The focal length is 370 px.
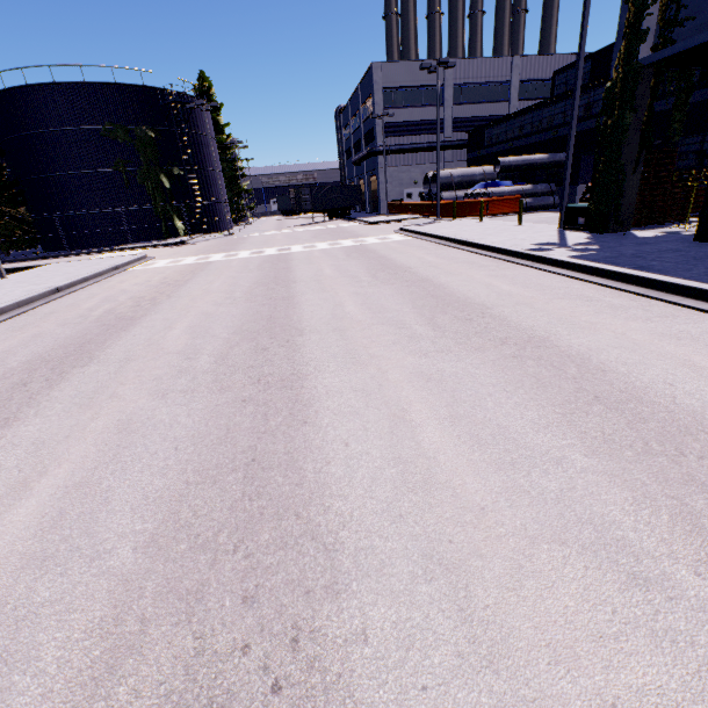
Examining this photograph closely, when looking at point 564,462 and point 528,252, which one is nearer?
point 564,462

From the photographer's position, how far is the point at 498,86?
42.0 m

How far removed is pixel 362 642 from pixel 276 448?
201cm

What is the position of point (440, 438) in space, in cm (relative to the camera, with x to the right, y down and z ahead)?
(86, 83, 369)

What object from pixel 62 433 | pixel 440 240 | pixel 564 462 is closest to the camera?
pixel 564 462

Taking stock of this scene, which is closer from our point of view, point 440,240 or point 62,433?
point 62,433

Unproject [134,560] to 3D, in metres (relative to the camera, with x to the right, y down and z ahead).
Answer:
(-1.59, 1.49, 2.72)

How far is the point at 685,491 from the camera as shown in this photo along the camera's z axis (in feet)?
9.21

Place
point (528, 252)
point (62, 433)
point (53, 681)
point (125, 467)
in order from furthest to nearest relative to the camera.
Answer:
1. point (528, 252)
2. point (62, 433)
3. point (125, 467)
4. point (53, 681)

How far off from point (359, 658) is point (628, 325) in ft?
20.5

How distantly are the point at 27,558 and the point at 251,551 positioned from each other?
172 centimetres

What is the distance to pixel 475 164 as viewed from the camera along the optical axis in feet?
131

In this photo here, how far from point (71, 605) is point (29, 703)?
537 mm

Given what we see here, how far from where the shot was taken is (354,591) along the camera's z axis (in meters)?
2.34

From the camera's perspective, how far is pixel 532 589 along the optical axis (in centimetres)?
225

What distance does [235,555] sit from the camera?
2.67 metres

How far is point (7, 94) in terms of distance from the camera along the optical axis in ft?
95.2

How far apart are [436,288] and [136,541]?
26.4ft

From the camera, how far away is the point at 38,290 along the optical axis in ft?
41.8

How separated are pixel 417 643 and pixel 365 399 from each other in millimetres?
2695

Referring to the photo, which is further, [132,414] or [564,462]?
[132,414]

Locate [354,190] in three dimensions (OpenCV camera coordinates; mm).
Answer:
(99, -20490, 46454)

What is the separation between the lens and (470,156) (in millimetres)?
40660
